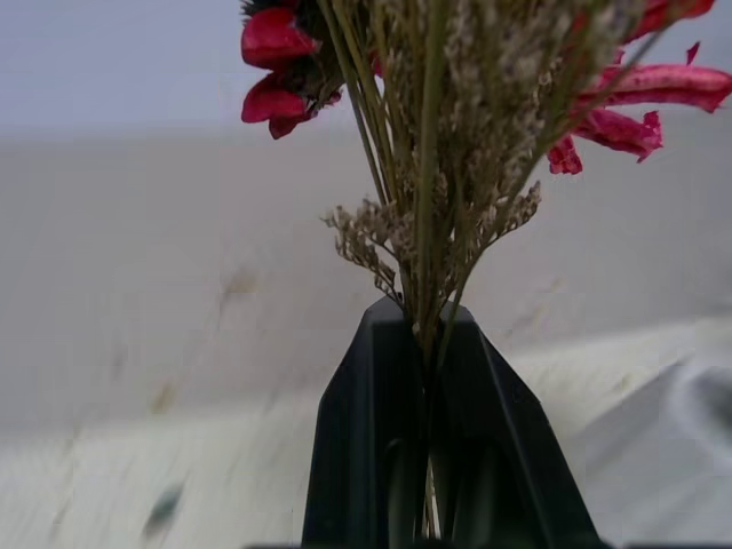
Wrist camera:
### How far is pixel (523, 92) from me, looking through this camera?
6.6 centimetres

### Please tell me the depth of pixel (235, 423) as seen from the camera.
28.9 centimetres

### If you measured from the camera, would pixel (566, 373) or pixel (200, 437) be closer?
Pixel (200, 437)

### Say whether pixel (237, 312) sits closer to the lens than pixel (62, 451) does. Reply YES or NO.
NO

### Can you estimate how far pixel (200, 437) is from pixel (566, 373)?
26.2 centimetres

